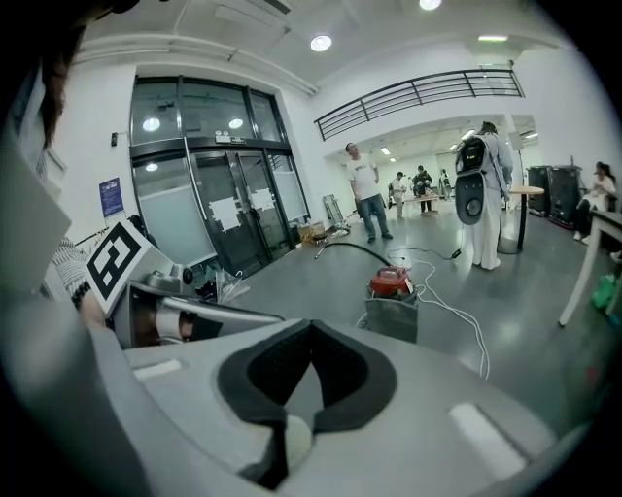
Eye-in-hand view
distance from camera to the spot at pixel (292, 216) (feet)? Answer in JSON.
=> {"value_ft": 11.9}
distance from camera to the spot at pixel (236, 200) (feet)? Answer in JSON.
=> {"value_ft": 8.1}
distance from camera to the spot at pixel (362, 169) (feet)? Answer in JSON.
=> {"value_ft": 7.4}
distance from camera to the spot at pixel (293, 154) (feet)? Answer in JSON.
=> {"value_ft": 11.7}
distance from camera to the spot at pixel (276, 249) (feet)? Answer in JSON.
=> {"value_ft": 10.4}
distance from camera to the spot at pixel (408, 241) (feet)? Answer in JSON.
=> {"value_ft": 7.0}
What depth would a depth sensor at the camera report for the spot at pixel (430, 338) (feet)? Answer in JSON.
=> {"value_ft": 2.3}
